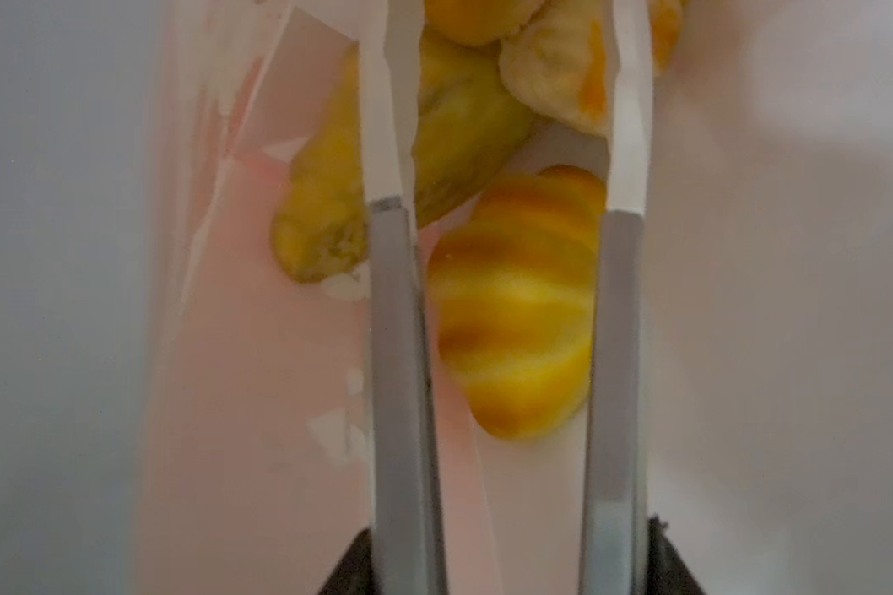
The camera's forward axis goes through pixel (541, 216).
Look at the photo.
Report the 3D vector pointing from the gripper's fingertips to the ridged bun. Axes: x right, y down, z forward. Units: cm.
0.2, -3.0, 7.2
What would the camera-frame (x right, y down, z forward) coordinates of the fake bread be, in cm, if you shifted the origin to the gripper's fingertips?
1.5, -9.4, 7.0
